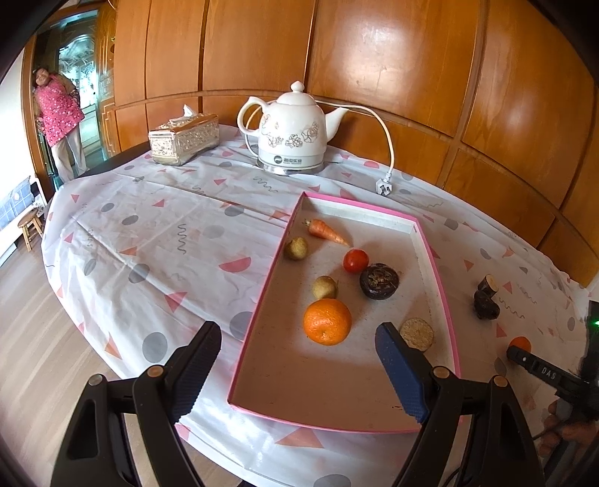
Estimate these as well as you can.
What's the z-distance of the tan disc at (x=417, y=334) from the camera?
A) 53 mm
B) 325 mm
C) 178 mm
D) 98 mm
C

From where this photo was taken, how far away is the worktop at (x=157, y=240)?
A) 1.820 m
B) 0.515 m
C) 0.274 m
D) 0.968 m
C

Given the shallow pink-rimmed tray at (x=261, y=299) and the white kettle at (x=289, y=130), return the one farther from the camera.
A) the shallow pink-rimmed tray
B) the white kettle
B

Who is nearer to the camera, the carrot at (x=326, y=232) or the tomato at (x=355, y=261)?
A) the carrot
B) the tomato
B

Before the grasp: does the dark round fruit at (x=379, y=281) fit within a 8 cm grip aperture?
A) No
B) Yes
B

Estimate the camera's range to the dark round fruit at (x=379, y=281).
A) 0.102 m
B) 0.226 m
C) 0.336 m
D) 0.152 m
B

